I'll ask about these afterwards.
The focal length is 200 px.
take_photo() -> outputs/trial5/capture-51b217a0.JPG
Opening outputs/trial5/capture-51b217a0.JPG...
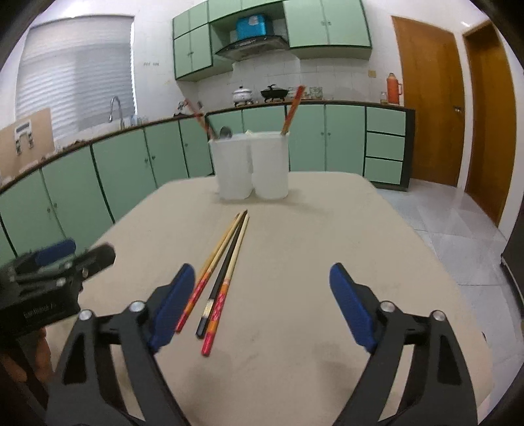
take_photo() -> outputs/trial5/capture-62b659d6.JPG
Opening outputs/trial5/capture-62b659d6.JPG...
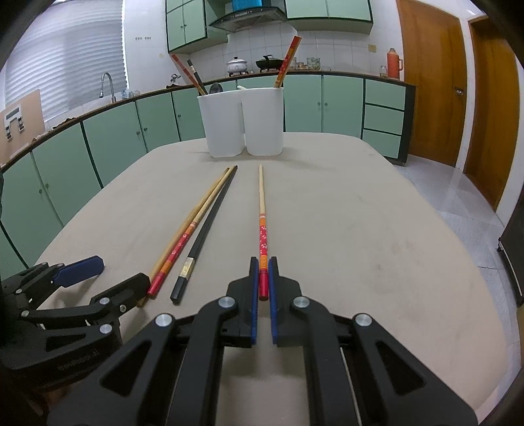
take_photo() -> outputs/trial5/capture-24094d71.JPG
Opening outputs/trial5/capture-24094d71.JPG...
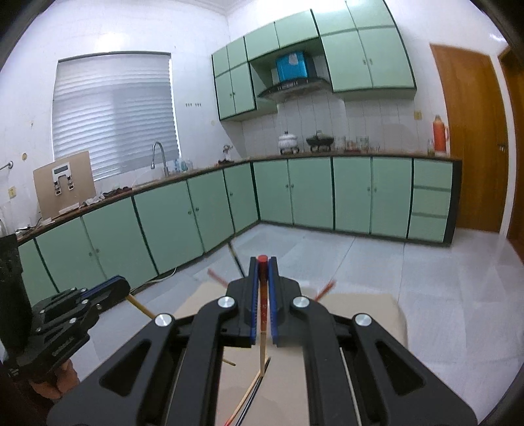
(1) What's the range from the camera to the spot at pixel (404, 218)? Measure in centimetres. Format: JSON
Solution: {"value_cm": 141.8}
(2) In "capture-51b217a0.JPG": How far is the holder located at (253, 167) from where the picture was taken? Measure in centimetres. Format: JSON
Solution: {"value_cm": 37.7}
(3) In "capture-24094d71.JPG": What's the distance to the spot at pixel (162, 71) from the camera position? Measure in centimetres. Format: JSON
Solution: {"value_cm": 166.6}
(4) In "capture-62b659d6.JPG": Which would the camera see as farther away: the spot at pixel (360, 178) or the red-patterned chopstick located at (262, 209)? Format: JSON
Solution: {"value": "spot at pixel (360, 178)"}
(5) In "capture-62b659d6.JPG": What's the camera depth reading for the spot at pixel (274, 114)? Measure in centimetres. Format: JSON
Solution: {"value_cm": 30.9}
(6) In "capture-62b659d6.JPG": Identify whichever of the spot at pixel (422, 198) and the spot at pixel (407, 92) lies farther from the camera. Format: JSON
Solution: {"value": "spot at pixel (407, 92)"}
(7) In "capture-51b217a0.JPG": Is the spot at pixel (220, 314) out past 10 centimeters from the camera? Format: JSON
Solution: {"value": true}
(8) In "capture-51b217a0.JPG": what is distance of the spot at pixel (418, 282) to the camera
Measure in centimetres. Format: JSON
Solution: {"value_cm": 16.7}
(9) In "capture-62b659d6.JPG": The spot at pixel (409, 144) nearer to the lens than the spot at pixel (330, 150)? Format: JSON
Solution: {"value": false}
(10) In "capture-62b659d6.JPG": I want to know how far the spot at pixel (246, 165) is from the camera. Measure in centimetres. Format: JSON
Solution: {"value_cm": 32.4}
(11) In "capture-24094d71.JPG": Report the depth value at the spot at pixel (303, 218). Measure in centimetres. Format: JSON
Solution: {"value_cm": 208.7}
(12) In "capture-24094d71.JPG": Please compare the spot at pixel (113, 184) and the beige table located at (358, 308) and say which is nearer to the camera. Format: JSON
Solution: {"value": "beige table located at (358, 308)"}
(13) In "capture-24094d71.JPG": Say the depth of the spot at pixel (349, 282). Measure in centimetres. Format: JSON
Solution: {"value_cm": 121.0}
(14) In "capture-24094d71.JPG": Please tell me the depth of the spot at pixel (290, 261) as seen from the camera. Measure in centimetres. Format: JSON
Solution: {"value_cm": 158.1}
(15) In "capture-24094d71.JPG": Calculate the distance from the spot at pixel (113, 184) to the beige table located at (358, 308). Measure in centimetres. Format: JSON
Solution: {"value_cm": 205.9}
